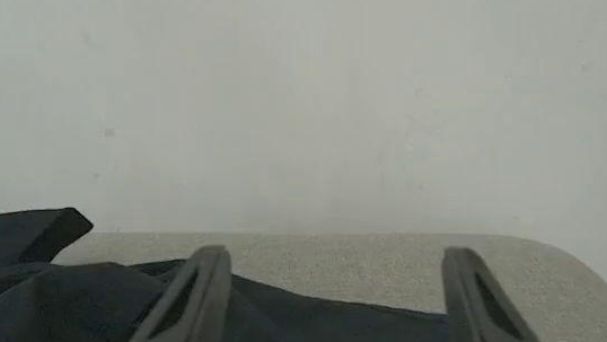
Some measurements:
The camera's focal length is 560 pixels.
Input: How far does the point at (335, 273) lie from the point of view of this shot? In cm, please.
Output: Close to 40.4 cm.
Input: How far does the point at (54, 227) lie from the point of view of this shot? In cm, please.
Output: Close to 35.5 cm.
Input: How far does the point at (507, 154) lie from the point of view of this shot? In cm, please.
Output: Close to 55.8 cm.
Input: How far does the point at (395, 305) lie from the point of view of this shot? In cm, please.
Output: Close to 37.1 cm.
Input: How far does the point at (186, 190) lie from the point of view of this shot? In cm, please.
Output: Close to 55.9 cm.
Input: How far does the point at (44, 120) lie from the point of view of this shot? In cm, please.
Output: Close to 52.1 cm.
